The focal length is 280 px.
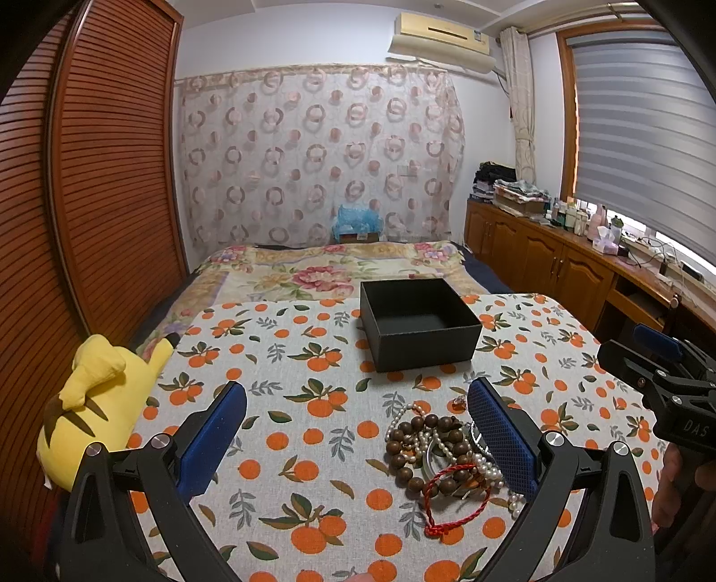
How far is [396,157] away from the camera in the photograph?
1955 millimetres

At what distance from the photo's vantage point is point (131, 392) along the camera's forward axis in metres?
0.403

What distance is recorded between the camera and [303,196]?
6.596ft

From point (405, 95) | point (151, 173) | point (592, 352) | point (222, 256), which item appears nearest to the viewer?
point (592, 352)

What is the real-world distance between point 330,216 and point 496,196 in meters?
1.321

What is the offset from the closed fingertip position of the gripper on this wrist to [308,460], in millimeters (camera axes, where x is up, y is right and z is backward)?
(-104, -44, -86)

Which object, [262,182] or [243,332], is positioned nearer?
[243,332]

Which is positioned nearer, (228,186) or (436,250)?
(436,250)

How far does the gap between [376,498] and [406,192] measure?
7.292ft

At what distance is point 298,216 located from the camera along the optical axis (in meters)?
2.082

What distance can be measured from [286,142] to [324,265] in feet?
3.890

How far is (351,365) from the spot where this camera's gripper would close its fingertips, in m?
0.201

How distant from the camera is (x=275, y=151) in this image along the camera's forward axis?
5.906 feet

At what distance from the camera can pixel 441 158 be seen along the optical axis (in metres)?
1.955

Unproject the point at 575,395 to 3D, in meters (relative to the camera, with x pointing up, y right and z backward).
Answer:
(-0.118, 0.282, -0.259)

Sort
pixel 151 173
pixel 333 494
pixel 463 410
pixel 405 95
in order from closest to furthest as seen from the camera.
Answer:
pixel 333 494
pixel 463 410
pixel 151 173
pixel 405 95

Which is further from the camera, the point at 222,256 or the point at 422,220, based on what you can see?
the point at 422,220

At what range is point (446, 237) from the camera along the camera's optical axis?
2257 mm

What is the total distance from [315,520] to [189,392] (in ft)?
0.681

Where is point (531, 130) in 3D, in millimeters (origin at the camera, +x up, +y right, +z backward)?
(1404, 1405, -1560)

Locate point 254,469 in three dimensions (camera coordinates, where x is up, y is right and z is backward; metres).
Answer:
(-0.147, -0.092, -0.202)

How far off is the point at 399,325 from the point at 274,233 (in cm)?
196.0

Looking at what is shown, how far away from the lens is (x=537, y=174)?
170.3 centimetres

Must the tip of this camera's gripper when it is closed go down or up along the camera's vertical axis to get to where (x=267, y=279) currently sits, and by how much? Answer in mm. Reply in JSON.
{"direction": "up", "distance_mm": 152}

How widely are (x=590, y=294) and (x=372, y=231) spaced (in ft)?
5.254

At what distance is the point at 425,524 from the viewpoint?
0.532 ft

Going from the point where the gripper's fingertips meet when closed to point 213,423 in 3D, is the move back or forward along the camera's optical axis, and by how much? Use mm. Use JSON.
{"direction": "back", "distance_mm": 53}
